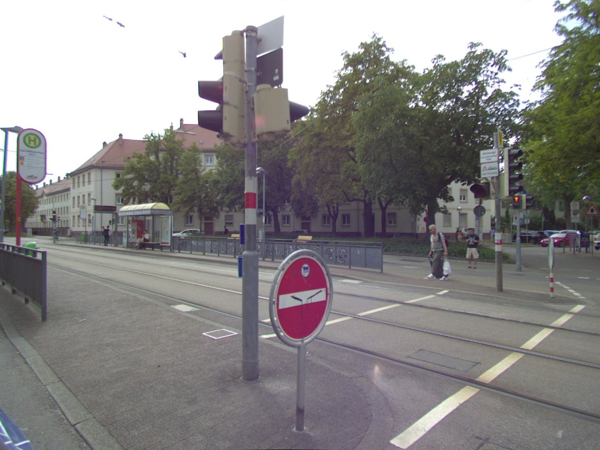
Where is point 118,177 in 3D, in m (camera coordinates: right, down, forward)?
(-24.08, -6.09, 48.93)

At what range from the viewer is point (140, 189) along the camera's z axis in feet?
159

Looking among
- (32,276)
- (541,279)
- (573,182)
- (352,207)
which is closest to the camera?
(32,276)

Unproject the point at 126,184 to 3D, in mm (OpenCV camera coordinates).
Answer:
(-22806, -5178, 48578)

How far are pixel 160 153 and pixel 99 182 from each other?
949 cm

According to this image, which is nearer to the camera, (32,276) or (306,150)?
(32,276)

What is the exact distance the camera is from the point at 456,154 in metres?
19.3

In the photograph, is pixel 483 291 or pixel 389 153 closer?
pixel 483 291

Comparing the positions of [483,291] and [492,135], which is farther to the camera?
[492,135]

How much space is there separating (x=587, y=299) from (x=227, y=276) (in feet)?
28.5

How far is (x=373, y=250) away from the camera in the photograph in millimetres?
12630

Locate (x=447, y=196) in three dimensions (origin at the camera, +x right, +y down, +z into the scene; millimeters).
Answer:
(8254, -1567, 21236)

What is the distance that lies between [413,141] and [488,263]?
6.86 m

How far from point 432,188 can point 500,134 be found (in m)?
4.07

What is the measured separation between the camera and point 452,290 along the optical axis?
876cm

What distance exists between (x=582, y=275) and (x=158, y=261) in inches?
648

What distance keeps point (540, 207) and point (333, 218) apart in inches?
1404

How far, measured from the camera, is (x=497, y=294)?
8.26m

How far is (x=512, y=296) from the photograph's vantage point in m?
8.02

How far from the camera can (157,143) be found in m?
50.9

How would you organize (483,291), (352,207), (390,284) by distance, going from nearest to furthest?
(483,291) < (390,284) < (352,207)

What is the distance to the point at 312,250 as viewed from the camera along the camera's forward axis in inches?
581

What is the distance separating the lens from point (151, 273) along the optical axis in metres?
11.5
